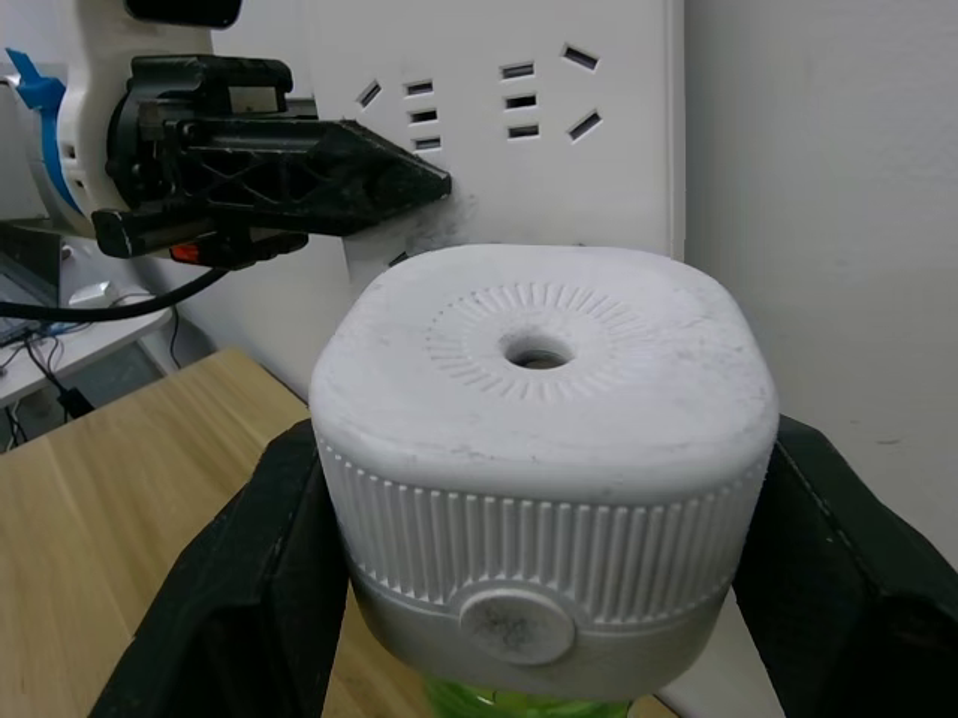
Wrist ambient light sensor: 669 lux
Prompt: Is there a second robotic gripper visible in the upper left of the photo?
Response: Yes, there is.

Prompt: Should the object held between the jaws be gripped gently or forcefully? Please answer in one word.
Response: Gently

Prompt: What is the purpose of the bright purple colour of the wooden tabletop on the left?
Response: The wooden tabletop is not purple; it is light brown.

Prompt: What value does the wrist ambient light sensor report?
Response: 669 lux

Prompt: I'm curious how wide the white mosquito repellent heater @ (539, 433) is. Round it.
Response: 2 inches

